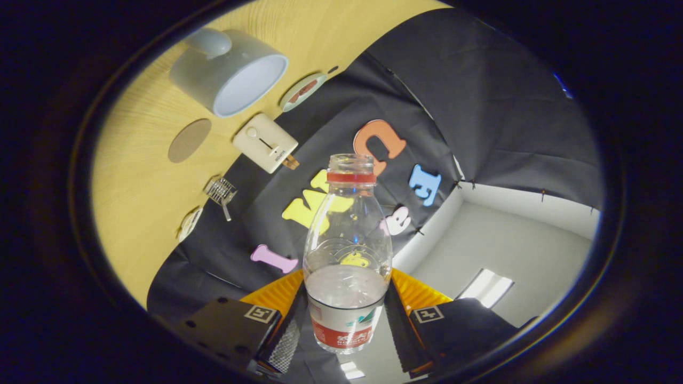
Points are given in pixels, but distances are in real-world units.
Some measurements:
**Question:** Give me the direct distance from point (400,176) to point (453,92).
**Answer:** 70.4 cm

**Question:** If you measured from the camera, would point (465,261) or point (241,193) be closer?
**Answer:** point (241,193)

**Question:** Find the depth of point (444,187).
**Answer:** 134.1 cm

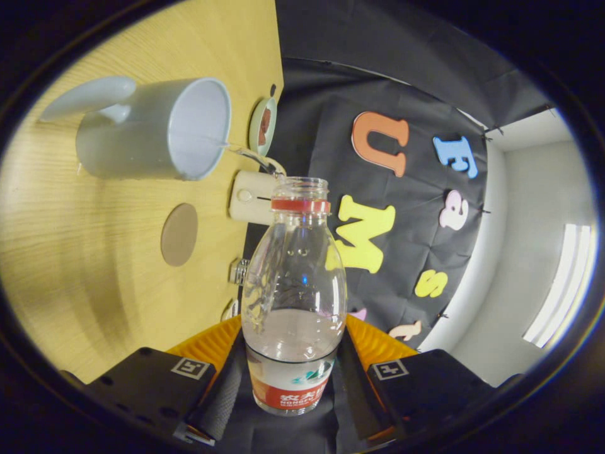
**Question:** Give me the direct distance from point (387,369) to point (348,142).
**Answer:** 88.8 cm

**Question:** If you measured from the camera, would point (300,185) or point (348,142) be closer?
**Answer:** point (300,185)

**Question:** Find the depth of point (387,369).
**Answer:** 6.0 cm

